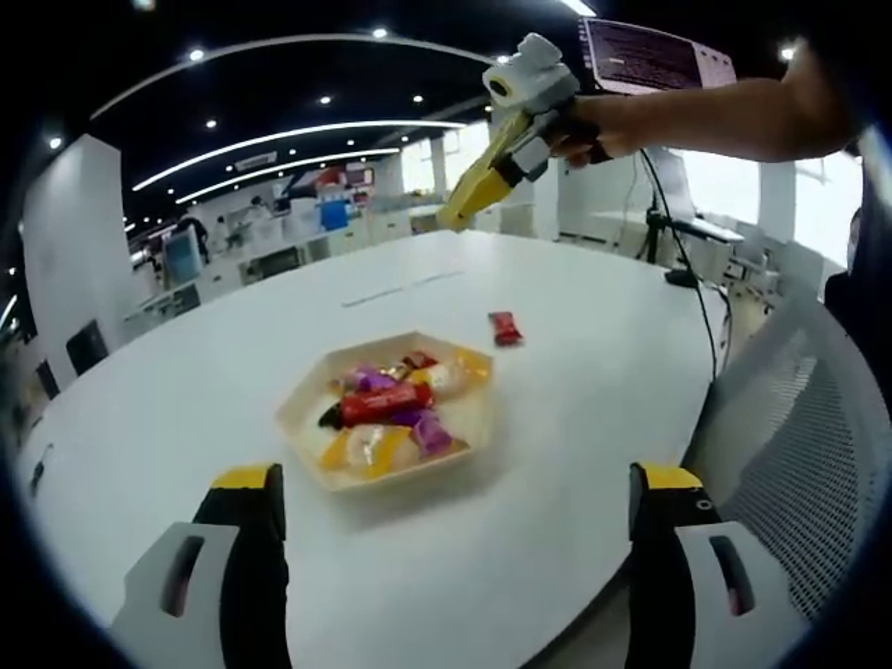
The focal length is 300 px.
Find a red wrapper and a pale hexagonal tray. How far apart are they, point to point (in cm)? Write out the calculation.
Red wrapper: at (360, 407), depth ≈ 24.5 cm
Pale hexagonal tray: at (466, 414), depth ≈ 26.6 cm
Offset in the image plane ≈ 9.4 cm
Depth offset = 26.6 - 24.5 = 2.1 cm
Straight-line distance = √(offset in the image plane² + depth offset²) = √(9.4² + 2.1²) = 9.6 cm
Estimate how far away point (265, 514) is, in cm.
6.1
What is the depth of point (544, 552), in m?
0.145
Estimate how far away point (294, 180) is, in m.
4.862
